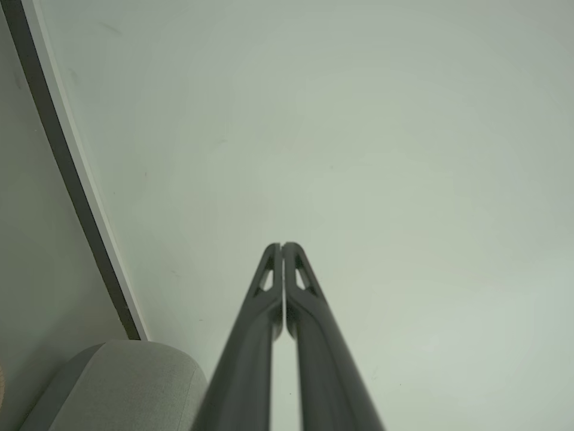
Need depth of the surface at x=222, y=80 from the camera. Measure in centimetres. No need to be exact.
Maybe 56 cm.
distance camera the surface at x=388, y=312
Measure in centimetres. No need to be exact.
87 cm from the camera.
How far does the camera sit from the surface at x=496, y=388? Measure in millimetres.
Close to 1063 mm.
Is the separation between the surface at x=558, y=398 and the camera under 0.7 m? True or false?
False.
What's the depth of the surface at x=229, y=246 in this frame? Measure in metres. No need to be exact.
Approximately 0.75 m.
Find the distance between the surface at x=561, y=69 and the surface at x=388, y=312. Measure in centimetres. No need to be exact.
Straight line: 69 cm.
